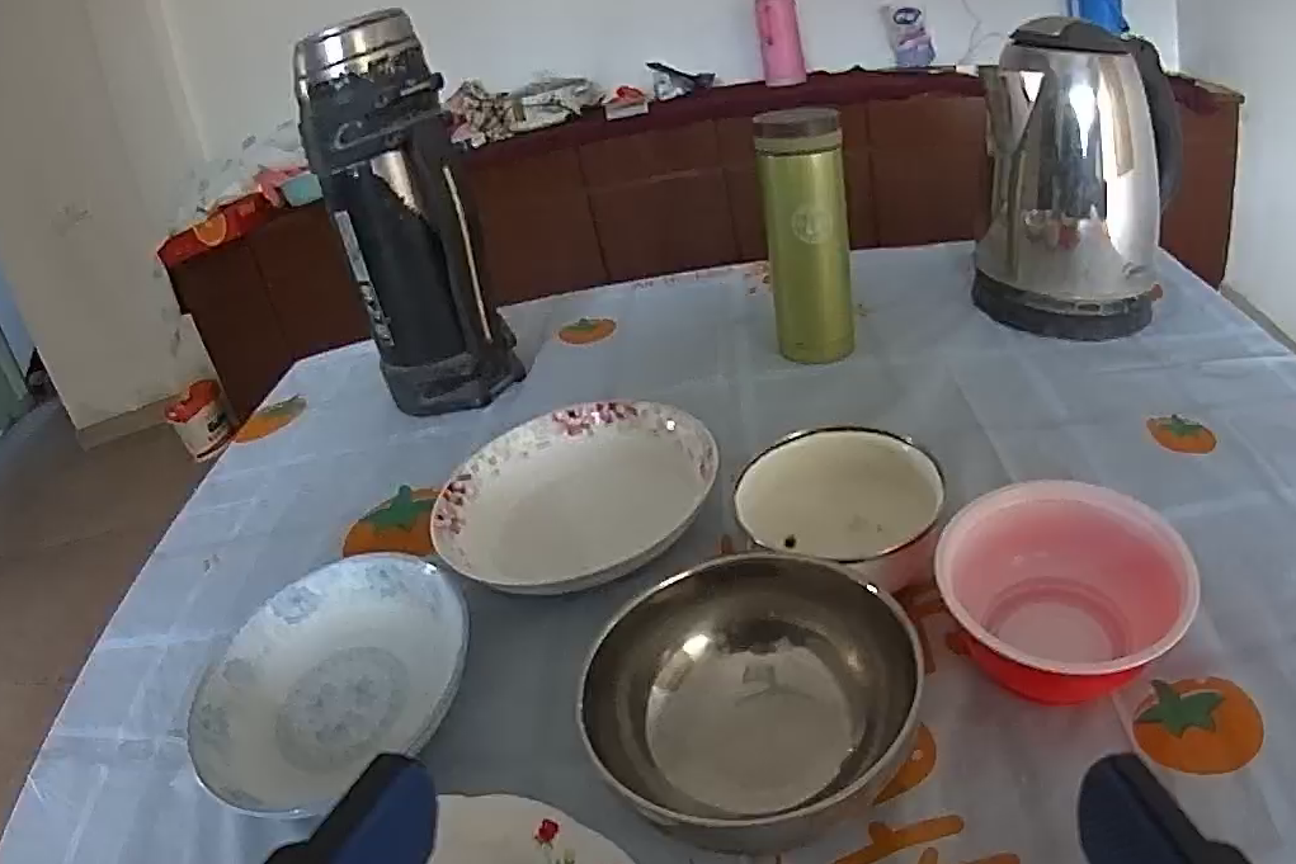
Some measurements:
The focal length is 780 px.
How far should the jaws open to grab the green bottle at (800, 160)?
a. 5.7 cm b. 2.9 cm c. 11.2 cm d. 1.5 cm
a
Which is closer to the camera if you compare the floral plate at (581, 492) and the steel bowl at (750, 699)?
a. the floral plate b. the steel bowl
b
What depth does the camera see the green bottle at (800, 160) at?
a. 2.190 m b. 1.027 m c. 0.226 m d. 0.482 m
d
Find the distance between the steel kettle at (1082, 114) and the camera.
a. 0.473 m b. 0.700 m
a
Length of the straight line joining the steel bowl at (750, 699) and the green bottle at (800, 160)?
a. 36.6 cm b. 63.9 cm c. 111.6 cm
a
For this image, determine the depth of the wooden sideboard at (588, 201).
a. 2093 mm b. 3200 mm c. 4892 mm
a
